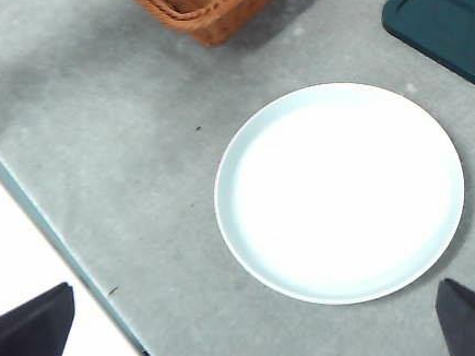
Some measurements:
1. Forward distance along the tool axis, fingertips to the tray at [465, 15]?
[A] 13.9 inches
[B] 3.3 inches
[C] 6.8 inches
A
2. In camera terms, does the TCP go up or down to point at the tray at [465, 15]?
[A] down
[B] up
B
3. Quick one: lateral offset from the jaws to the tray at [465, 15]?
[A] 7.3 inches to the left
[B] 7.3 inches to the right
B
